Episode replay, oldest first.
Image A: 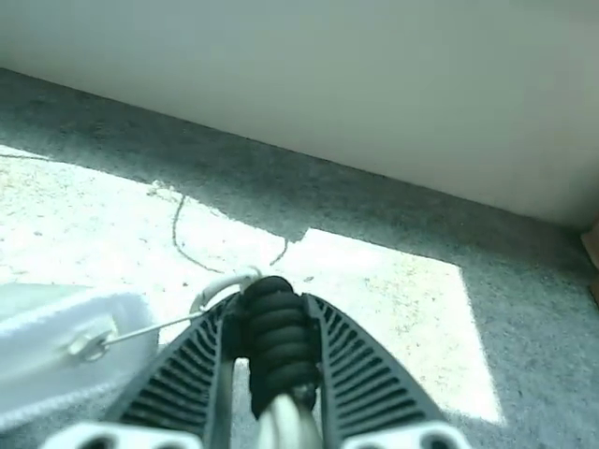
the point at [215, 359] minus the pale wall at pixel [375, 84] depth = -31.5 centimetres
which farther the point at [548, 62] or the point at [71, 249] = the point at [548, 62]
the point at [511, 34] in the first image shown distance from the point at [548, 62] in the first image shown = 4.6 centimetres
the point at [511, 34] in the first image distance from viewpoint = 37.0 centimetres
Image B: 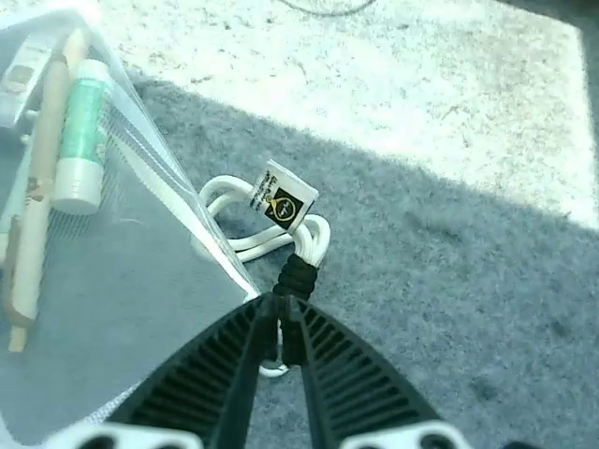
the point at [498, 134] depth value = 27.1 centimetres
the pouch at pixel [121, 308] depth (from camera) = 19.3 centimetres
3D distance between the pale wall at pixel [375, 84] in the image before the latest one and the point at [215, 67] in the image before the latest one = 15.7 centimetres
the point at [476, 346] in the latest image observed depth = 21.2 centimetres
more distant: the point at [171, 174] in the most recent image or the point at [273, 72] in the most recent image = the point at [273, 72] in the most recent image
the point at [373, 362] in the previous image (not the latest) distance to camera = 9.6 centimetres
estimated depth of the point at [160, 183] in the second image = 21.9 centimetres
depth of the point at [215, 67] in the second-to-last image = 41.3 centimetres
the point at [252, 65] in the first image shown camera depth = 40.9 centimetres
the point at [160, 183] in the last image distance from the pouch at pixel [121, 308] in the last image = 6.5 centimetres
